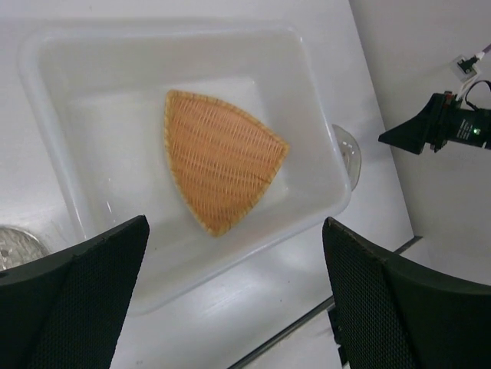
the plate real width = 191 millimetres.
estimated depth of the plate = 502 millimetres.
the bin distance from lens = 490 millimetres.
